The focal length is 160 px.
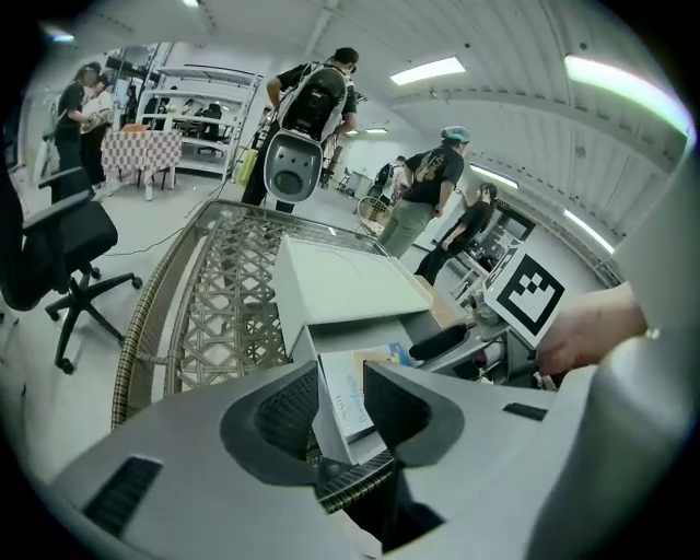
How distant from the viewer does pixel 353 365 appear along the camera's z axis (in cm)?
17.7

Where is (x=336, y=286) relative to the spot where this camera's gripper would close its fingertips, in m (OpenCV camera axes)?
(-0.020, -0.046, 0.096)

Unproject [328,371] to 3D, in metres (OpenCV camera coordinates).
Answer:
(-0.018, 0.095, 0.160)

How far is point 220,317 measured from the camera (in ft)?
0.607

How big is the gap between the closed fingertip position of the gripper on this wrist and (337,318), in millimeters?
64

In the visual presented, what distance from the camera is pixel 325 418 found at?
0.118 meters

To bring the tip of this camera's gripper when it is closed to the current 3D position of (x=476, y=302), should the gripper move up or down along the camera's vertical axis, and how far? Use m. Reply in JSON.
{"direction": "up", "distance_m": 0.028}

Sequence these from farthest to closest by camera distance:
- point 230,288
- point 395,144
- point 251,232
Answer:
point 395,144 → point 251,232 → point 230,288

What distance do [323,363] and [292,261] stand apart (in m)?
0.119

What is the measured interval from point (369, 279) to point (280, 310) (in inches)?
5.39

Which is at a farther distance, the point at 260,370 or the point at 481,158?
the point at 481,158

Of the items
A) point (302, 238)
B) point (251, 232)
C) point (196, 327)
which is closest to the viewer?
point (196, 327)

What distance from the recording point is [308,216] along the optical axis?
8.228 ft

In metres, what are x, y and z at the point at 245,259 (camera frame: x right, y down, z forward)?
(-0.189, -0.039, 0.283)

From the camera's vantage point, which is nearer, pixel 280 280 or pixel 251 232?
pixel 280 280

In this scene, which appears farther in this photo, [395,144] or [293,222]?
[395,144]

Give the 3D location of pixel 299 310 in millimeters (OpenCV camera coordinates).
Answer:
(-47, 30, 161)

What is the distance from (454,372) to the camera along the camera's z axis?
0.139m

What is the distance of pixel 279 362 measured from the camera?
182mm

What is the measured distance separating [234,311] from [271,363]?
0.090m

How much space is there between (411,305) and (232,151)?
12.122 ft

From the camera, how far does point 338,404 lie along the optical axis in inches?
5.49

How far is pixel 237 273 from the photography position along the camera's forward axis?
9.84 inches

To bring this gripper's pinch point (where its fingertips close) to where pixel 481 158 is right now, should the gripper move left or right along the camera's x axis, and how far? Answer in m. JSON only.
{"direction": "right", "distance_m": 3.129}

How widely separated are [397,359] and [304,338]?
0.463ft

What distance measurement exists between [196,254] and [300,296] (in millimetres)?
241

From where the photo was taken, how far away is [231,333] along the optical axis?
0.587ft
